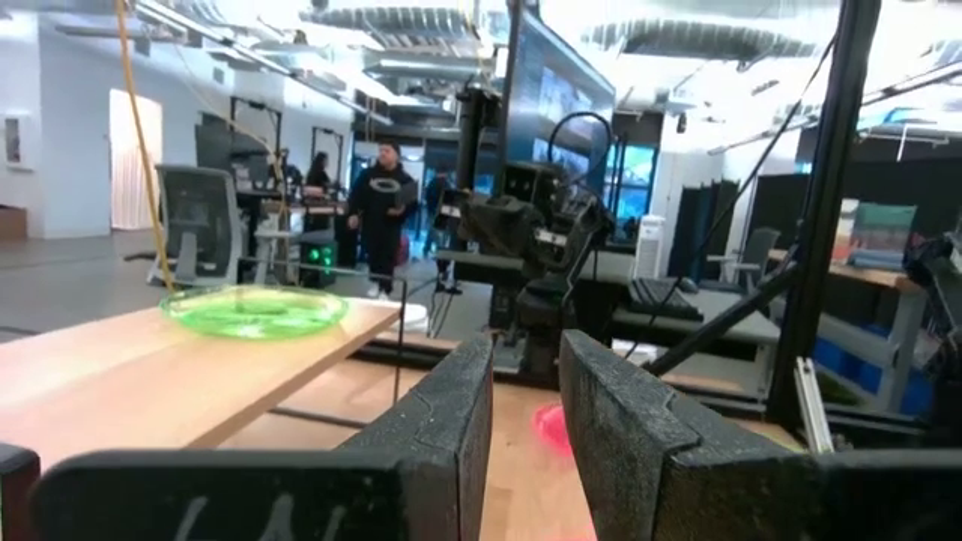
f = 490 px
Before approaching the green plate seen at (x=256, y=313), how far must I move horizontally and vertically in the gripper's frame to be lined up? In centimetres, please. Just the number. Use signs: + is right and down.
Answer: (-22.2, 13.0)
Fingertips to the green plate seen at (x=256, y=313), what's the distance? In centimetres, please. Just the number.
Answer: 40.2
